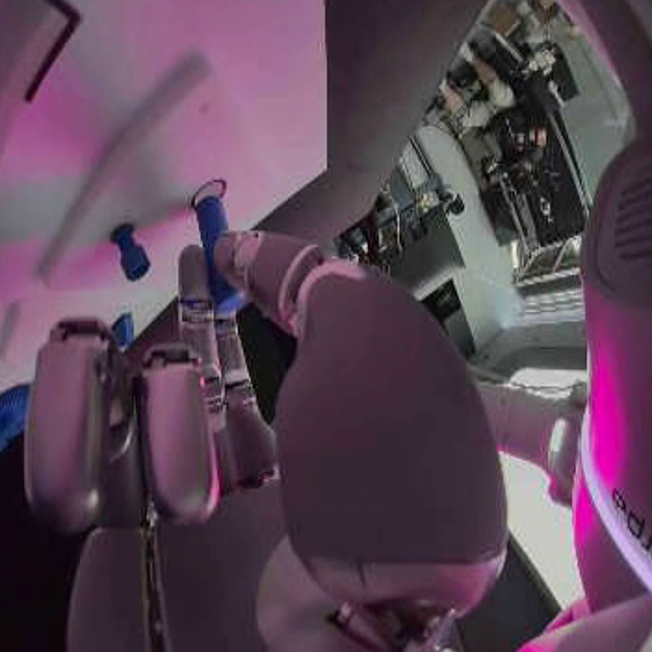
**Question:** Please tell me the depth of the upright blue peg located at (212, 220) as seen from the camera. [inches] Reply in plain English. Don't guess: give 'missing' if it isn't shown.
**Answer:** The distance from the camera to the upright blue peg located at (212, 220) comes out to 4.8 inches.

